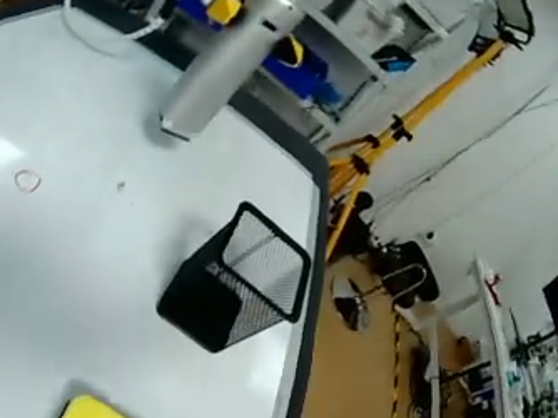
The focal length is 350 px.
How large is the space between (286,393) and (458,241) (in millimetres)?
2810

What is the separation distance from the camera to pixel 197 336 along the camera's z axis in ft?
0.92

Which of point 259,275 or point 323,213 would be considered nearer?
point 259,275

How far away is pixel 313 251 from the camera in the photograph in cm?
51.0

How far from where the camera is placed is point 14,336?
0.18m

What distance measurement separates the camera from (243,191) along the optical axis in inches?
18.58

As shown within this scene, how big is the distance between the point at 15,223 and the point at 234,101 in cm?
47.0

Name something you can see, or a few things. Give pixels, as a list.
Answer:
- mesh holder (234,281)

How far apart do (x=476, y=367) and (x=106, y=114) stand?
9.184 feet

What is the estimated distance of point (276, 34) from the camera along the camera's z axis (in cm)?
30.0

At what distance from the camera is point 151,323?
0.869ft

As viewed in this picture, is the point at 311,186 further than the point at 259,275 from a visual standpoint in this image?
Yes

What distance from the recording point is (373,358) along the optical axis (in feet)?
6.35

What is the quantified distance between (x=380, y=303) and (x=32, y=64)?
240.6cm

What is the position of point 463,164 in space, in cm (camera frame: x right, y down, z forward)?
(137.2, -37.8, 234.3)

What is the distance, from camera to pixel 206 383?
0.875 ft

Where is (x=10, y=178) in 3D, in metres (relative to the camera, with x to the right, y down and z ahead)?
(-0.230, -0.039, 0.245)

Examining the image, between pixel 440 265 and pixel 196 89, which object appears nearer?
pixel 196 89
